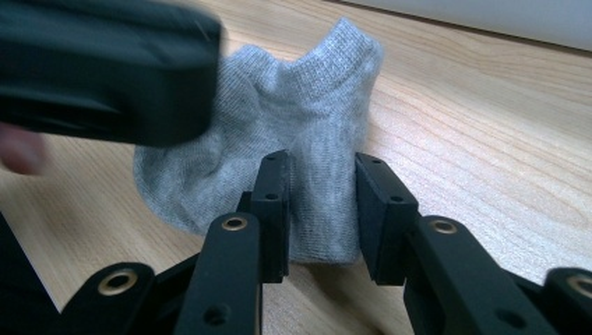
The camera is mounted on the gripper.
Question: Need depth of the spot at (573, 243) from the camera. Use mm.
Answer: 92 millimeters

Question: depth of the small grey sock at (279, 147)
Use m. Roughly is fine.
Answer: 0.10 meters

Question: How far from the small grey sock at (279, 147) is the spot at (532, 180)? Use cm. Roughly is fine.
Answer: 9 centimeters

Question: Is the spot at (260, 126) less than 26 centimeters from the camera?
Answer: yes

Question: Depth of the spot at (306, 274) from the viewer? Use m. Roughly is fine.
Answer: 0.10 meters

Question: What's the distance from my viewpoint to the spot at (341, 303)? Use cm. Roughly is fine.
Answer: 10 centimeters

